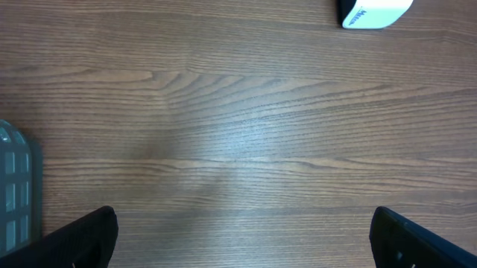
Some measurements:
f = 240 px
The alignment correction needed for the white scanner seen at x=367, y=14 in the gripper frame is 7.4in to the right and 3.0in up.
The along-axis distance from the fingertips to the white scanner seen at x=367, y=14 works out to 12.9in.
